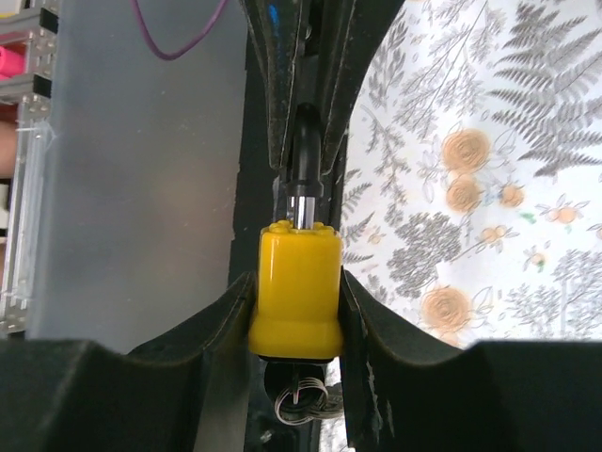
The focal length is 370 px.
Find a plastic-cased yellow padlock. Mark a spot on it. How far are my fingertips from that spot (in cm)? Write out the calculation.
Where the fingertips would meet: at (297, 277), depth ≈ 14.9 cm
Plastic-cased yellow padlock: at (295, 325), depth ≈ 10.3 cm
Ahead = object depth - fingertip depth = 10.3 - 14.9 = -4.6 cm
Right of the fingertips ≈ 0.0 cm
Down from the fingertips ≈ 0.7 cm
Distance = sqrt(ahead^2 + right^2 + down^2) = sqrt((-4.6)^2 + 0.0^2 + 0.7^2) = 4.7 cm
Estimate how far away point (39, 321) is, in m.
0.59
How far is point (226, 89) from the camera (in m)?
0.46
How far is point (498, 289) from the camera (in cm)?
32.2
